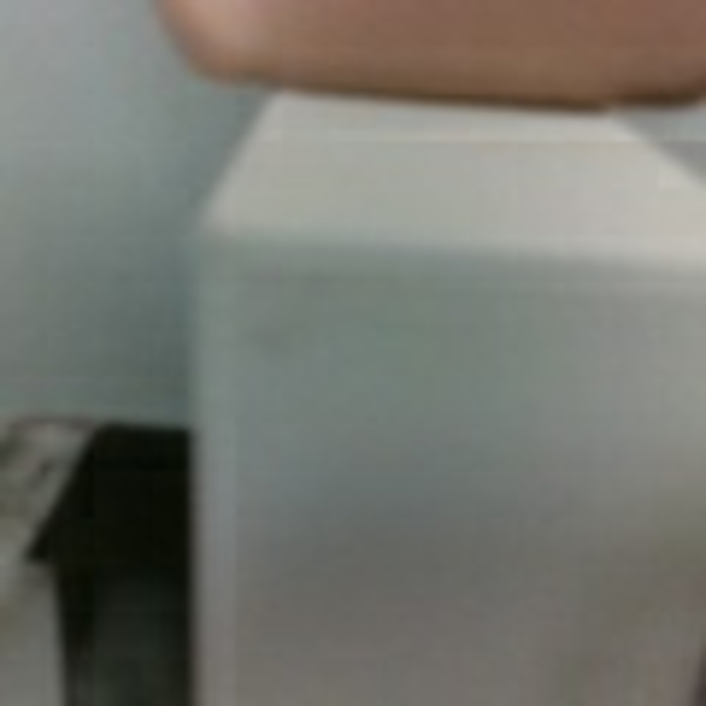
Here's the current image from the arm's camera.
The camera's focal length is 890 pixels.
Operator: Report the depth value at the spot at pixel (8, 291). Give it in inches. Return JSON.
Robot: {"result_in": 5.0}
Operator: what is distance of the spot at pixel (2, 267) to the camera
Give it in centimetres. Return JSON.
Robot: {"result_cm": 12.7}
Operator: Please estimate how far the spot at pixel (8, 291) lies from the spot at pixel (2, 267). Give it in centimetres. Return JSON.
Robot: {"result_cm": 0.3}
